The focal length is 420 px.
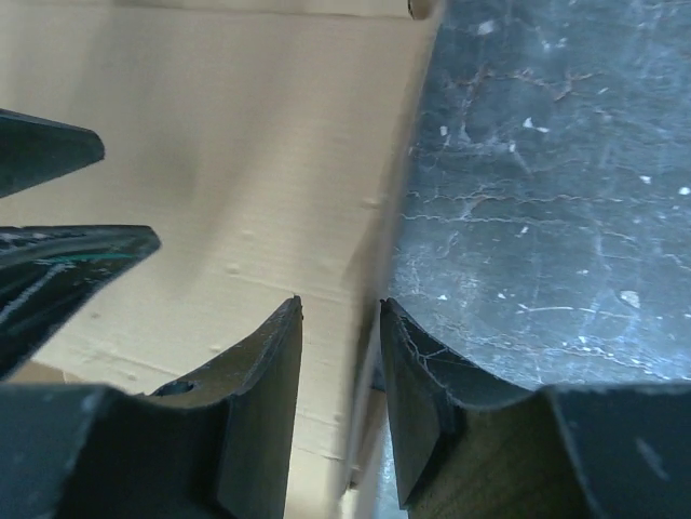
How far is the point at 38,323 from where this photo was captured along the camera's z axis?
0.459 ft

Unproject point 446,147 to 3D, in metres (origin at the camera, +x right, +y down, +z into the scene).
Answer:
(0.041, -0.046, 0.172)

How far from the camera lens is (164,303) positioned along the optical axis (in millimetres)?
218

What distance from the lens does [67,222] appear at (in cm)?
22.2

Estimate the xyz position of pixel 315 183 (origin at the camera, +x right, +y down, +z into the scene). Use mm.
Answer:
(-13, -33, 182)

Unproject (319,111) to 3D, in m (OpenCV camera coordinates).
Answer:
(-0.011, -0.062, 0.175)

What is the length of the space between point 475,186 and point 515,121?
0.03 meters

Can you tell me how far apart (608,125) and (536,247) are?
5.2 centimetres

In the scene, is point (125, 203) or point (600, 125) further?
point (125, 203)

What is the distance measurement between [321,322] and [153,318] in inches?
3.64

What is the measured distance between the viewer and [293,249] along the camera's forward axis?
193mm

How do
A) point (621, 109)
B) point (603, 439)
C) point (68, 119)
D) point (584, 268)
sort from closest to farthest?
point (603, 439), point (621, 109), point (584, 268), point (68, 119)

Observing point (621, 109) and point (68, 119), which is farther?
point (68, 119)

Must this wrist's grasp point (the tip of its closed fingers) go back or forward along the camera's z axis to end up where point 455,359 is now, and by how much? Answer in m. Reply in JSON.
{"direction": "back", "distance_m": 0.058}

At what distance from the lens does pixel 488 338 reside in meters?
0.20

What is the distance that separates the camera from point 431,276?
0.20 metres

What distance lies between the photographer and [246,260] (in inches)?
7.87

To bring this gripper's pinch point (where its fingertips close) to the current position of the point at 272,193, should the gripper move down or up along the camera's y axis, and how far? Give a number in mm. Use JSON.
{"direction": "up", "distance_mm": 47}

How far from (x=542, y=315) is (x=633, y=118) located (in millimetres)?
86

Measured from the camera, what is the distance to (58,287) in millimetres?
139

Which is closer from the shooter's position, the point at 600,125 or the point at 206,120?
the point at 600,125

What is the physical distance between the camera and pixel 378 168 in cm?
17.6

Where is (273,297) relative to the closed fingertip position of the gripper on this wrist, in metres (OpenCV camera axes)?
(-0.032, 0.001, 0.053)

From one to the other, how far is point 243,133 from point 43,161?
8.1 centimetres

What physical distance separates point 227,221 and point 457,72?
117 mm

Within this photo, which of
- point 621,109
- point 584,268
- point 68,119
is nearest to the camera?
point 621,109

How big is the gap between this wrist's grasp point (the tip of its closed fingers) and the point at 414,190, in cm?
6.6
